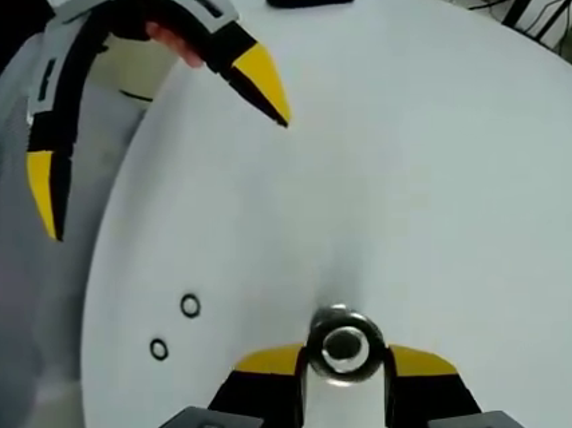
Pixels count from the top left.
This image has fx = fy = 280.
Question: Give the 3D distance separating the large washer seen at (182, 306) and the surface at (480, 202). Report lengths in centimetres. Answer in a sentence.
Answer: The straight-line distance between the large washer seen at (182, 306) and the surface at (480, 202) is 25.9 cm.

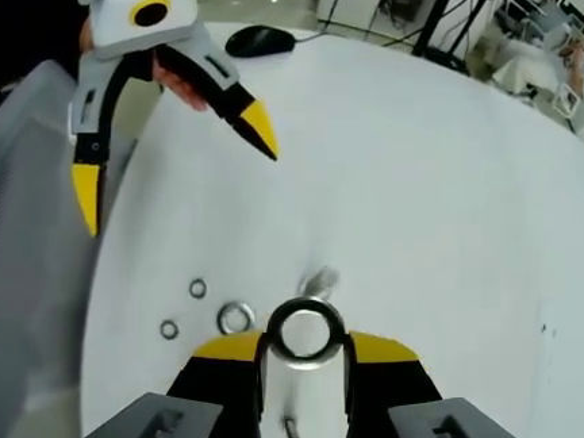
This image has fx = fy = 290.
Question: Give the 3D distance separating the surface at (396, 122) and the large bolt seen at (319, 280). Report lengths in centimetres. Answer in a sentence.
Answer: The straight-line distance between the surface at (396, 122) and the large bolt seen at (319, 280) is 27.4 cm.

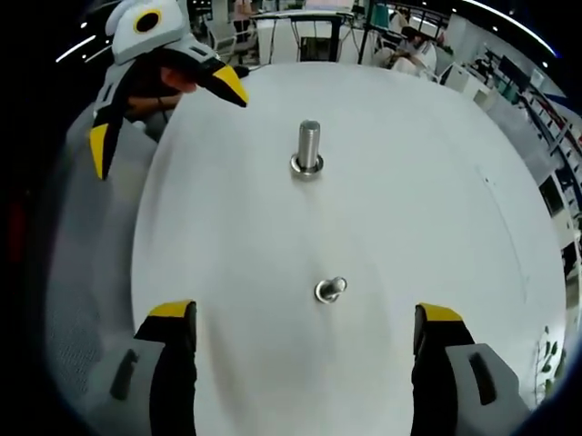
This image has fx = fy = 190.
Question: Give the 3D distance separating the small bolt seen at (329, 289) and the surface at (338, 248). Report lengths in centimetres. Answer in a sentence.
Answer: The straight-line distance between the small bolt seen at (329, 289) and the surface at (338, 248) is 4.6 cm.

